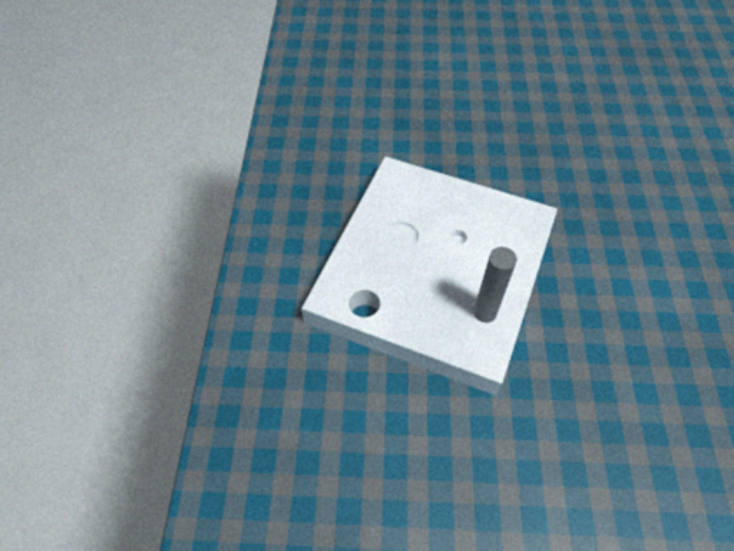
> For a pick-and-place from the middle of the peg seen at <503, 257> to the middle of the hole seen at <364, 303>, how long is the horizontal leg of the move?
around 8 cm
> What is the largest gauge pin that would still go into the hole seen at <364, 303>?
around 2 cm
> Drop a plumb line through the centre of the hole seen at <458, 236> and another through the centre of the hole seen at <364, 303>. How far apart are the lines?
around 8 cm
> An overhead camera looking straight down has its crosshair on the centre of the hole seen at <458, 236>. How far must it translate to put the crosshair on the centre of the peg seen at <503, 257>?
around 6 cm
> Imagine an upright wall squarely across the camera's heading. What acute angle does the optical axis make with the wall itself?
around 33 deg
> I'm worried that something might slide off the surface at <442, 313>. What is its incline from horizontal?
around 0 deg
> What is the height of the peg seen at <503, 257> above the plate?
around 6 cm
